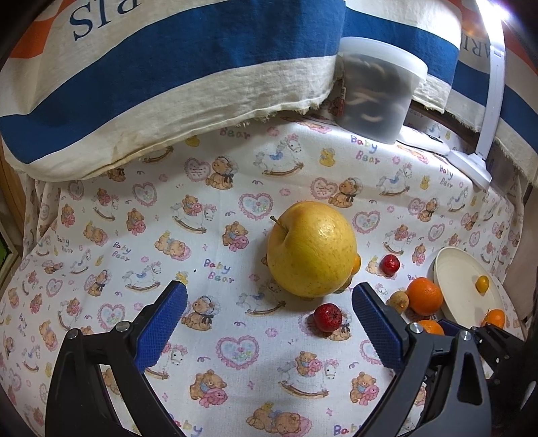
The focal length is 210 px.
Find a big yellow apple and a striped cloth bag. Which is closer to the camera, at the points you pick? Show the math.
Big yellow apple: at (312, 249), depth: about 15.4 cm
Striped cloth bag: at (151, 84), depth: about 11.1 cm
Depths: 11.1 < 15.4
Closer: striped cloth bag
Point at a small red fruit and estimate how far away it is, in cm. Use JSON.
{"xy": [328, 317], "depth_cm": 16.4}
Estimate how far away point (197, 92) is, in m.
0.12
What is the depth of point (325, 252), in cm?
15.3
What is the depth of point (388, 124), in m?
0.17
